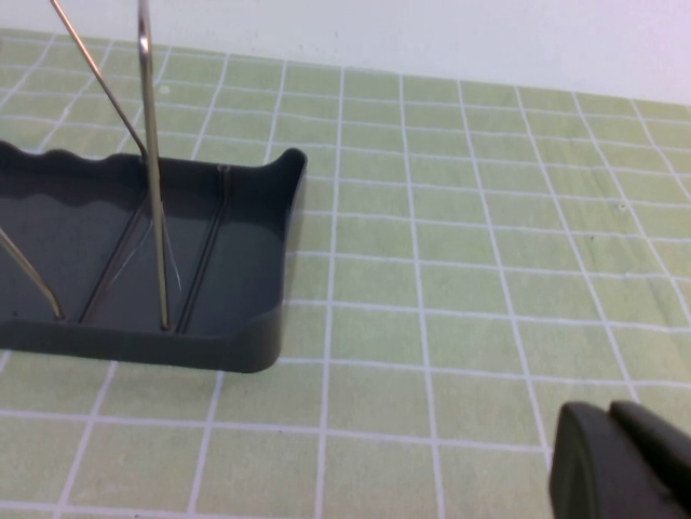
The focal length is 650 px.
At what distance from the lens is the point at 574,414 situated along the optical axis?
4.28 inches

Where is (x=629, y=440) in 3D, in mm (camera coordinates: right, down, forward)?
(43, 25, 99)

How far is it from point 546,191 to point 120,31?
377 mm

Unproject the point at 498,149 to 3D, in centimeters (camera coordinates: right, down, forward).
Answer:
(12.0, -9.6, 50.8)

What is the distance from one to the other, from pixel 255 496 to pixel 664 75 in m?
0.53

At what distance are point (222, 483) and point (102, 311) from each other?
4.68 inches

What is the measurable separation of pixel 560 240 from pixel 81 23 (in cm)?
42.9

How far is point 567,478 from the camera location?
0.11 m

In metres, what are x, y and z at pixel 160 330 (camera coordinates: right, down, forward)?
(-0.094, 0.029, 0.337)

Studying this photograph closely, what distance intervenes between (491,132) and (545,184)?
0.07 m

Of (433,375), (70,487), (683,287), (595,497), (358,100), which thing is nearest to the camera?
(595,497)

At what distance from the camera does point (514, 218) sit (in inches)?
17.51

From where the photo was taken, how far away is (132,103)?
490 mm

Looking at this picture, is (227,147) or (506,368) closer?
(506,368)

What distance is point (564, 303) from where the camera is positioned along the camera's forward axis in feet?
1.28

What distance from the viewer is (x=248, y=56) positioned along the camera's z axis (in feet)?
1.86

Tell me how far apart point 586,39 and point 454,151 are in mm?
180

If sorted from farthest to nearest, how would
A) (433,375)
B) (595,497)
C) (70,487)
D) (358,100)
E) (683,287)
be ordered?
(358,100) → (683,287) → (433,375) → (70,487) → (595,497)

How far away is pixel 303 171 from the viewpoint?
384mm

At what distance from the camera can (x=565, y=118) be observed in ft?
1.83

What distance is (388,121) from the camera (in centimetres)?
51.8

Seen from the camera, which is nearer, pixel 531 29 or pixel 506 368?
pixel 506 368

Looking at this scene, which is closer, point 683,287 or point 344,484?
point 344,484
